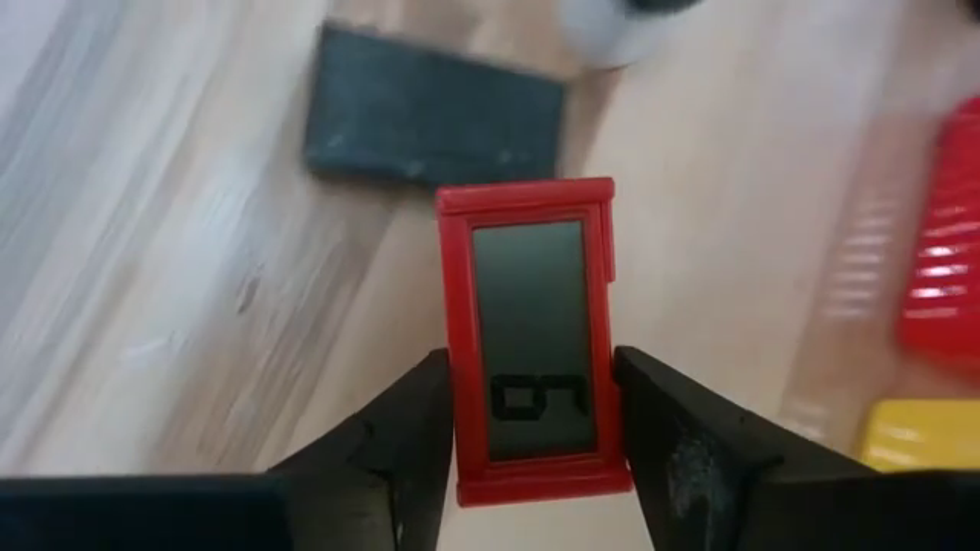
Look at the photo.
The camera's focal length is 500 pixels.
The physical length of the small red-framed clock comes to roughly 6 cm.
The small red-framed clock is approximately 3 cm in width.
